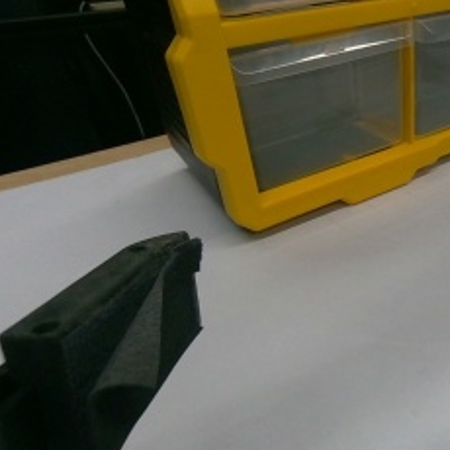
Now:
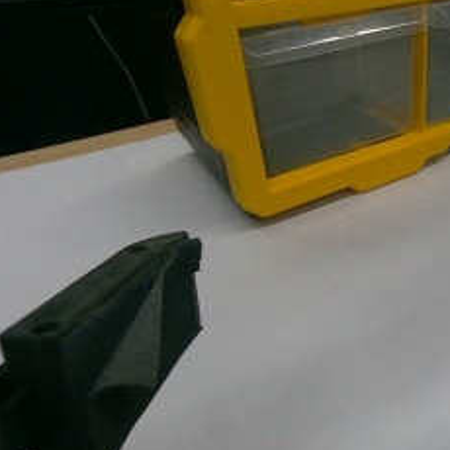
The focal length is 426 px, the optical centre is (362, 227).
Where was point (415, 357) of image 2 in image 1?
[406, 365]
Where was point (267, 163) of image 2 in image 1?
[258, 177]
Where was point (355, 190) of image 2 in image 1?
[346, 202]
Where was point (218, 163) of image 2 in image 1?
[210, 178]
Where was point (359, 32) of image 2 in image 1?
[347, 48]
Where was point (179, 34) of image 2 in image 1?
[169, 55]
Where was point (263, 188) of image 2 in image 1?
[255, 202]
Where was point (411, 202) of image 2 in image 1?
[402, 213]
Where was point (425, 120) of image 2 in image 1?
[414, 132]
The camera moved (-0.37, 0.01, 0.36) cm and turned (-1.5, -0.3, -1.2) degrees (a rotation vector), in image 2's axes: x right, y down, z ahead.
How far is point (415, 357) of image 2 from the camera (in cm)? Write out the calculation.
In image 1: (406, 365)
Lens distortion: small
With the camera's turn undone = (406, 365) rotated by (1.5, 0.3, 1.2) degrees = (405, 354)
Disparity in x = 405 - 415 = -10 px
Pixels from centre = 405 - 362 = 43 px
Depth = (focal length * move right - pixels from centre * move ahead) / disparity = (426 * (-0.37) - 43 * 0.36) / (-10) = (-157.62 - 15.48) / (-10) = -173.1 / (-10) = 17.3 cm
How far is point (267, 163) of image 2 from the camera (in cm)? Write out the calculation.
In image 1: (258, 177)
Lens distortion: small
With the camera's turn undone = (258, 177) rotated by (1.5, 0.3, 1.2) degrees = (261, 164)
Disparity in x = 261 - 267 = -6 px, too small to triangulate
Depth ≈ 24.7 cm
